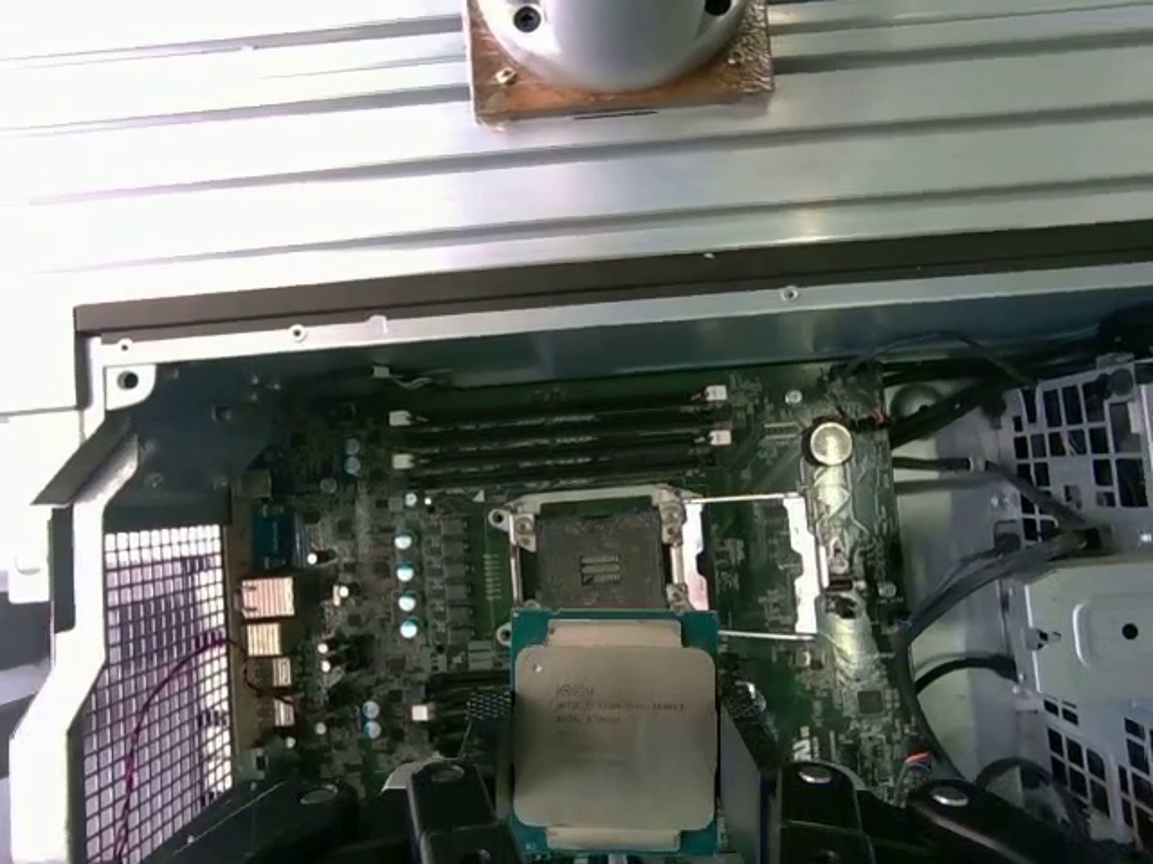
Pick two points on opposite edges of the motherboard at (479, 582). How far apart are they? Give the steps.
Physical size ≈ 30.2 cm
Endpoints: (242, 583), (901, 581)
Size in the image = √((901 - 242)² + (583 - 581)²) = 659 px
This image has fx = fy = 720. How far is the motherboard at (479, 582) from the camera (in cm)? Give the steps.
Depth = focal length · physical size / size in the image = 720 · 30.2 / 659 = 33.0 cm
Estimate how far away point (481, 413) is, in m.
0.34
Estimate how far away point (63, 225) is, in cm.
37.9
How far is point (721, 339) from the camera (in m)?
0.29
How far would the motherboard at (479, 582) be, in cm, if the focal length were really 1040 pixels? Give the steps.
Depth = focal length · physical size / size in the image = 1040 · 30.2 / 659 = 47.7 cm
